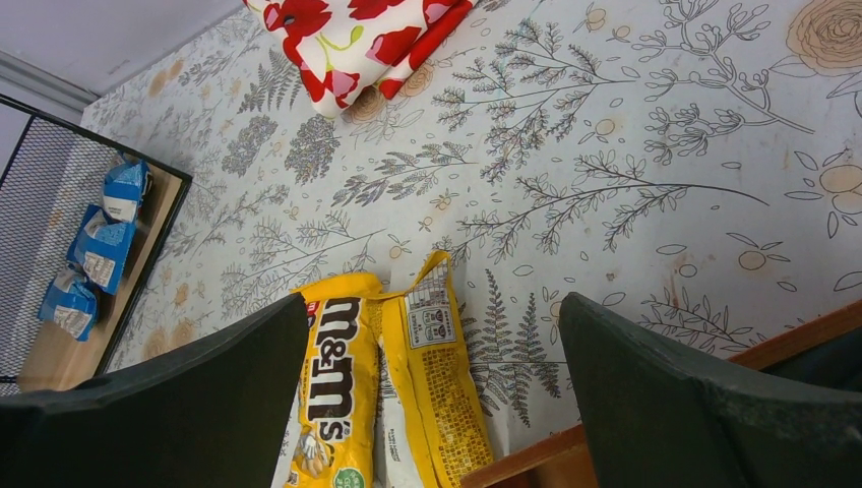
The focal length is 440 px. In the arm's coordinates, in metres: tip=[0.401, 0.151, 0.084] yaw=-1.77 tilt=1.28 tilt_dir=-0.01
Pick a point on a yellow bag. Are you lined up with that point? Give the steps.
Yellow bag: at (330, 465)
Where the gripper would land if it went straight down: (521, 334)
Offset right in the image ≈ -0.097 m
Offset up in the image ≈ -0.060 m
Image right, in the arm's axes = (cos(yaw), sin(yaw)) = (cos(-1.77), sin(-1.77)) = (-0.198, -0.980)
Image up, in the arm's axes = (-sin(yaw), cos(yaw)) = (0.980, -0.198)
Move = offset right × image right + offset up × image up = -0.097 × (-0.198, -0.980) + (-0.060) × (0.980, -0.198) = (-0.040, 0.107) m
New position = tip + move = (0.401, 0.151) + (-0.040, 0.107) = (0.361, 0.258) m
Distance to move = √((-0.040)² + 0.107²) = 0.114 m
Lined up (within 0.02 m)? 0.114 ≥ 0.02, so no
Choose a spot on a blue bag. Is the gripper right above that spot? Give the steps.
Blue bag: at (67, 309)
Where the gripper would land if it went straight down: (521, 334)
Offset right in the image ≈ -0.426 m
Offset up in the image ≈ 0.052 m
Image right, in the arm's axes = (cos(yaw), sin(yaw)) = (cos(-1.77), sin(-1.77)) = (-0.198, -0.980)
Image up, in the arm's axes = (-sin(yaw), cos(yaw)) = (0.980, -0.198)
Move = offset right × image right + offset up × image up = -0.426 × (-0.198, -0.980) + 0.052 × (0.980, -0.198) = (0.135, 0.407) m
New position = tip + move = (0.401, 0.151) + (0.135, 0.407) = (0.536, 0.558) m
Distance to move = √(0.135² + 0.407²) = 0.429 m
Lined up (within 0.02 m)? 0.429 ≥ 0.02, so no
